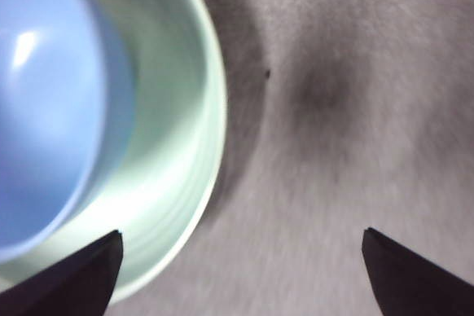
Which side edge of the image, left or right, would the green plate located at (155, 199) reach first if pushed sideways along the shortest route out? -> left
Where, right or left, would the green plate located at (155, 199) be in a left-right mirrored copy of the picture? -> right
